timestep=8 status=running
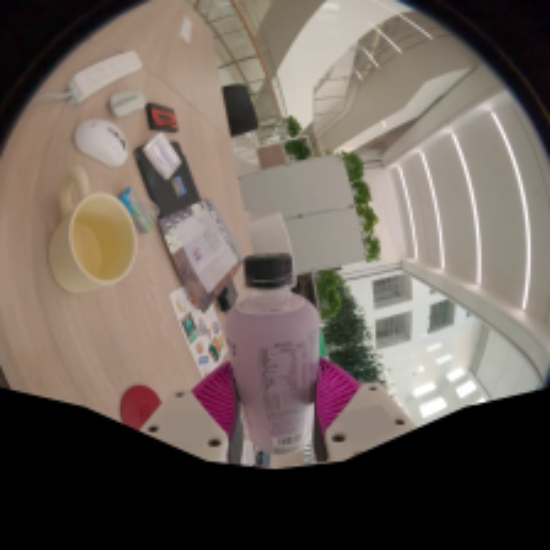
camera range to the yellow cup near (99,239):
18.7 cm.
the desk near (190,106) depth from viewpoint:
50.1 cm.
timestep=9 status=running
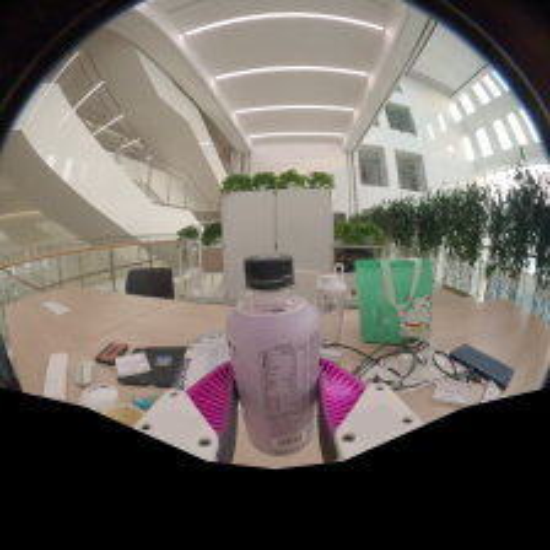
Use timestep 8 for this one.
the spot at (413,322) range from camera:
550.6 cm.
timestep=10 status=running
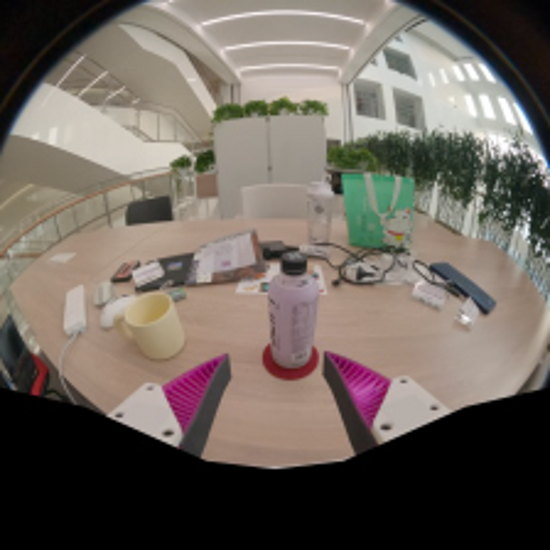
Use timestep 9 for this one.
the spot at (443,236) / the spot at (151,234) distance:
529.1 cm.
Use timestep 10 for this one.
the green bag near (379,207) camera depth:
63.1 cm.
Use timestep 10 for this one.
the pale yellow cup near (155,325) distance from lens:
27.9 cm.
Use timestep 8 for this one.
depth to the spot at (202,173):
57.8 cm.
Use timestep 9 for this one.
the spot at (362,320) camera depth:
61.3 cm.
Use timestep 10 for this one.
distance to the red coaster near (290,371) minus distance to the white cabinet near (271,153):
-231.4 cm.
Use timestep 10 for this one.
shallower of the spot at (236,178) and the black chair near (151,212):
The black chair near (151,212).
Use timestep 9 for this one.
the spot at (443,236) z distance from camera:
251.8 cm.
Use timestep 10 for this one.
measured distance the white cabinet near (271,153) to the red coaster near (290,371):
293.1 cm.
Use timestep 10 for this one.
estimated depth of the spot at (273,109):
234.8 cm.
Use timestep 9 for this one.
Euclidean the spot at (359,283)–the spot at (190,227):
304.9 cm.
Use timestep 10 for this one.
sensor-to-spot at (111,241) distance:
92.3 cm.
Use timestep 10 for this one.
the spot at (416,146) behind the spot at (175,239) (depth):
178.3 cm.
